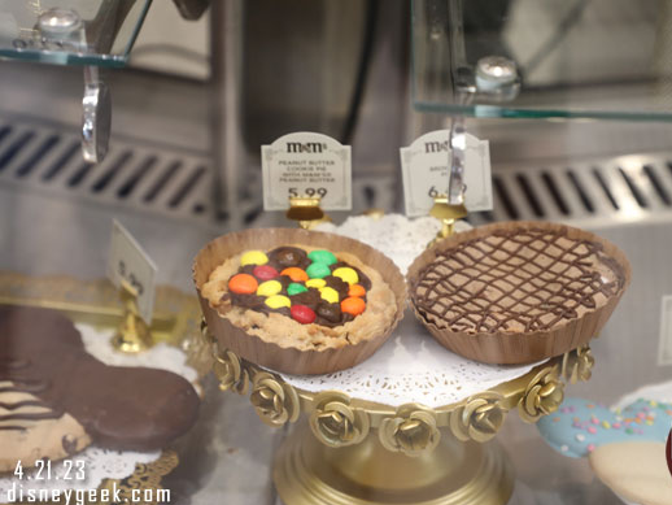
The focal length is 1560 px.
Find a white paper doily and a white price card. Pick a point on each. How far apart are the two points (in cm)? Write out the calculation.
White paper doily: at (409, 342), depth: about 72.6 cm
White price card: at (132, 269), depth: about 81.2 cm
Gap across the image: about 14.7 cm
Depth gap = 81.2 - 72.6 = 8.6 cm
Total distance = sqrt(gap across the image^2 + depth gap^2) = sqrt(14.7^2 + 8.6^2) = 17.0 cm
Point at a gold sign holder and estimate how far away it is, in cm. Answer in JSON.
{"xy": [131, 325], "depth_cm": 82.6}
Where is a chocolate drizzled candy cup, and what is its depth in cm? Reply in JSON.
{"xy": [516, 290], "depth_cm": 73.2}
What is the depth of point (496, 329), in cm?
70.4
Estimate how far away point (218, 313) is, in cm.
69.9
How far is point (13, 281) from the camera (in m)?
0.858
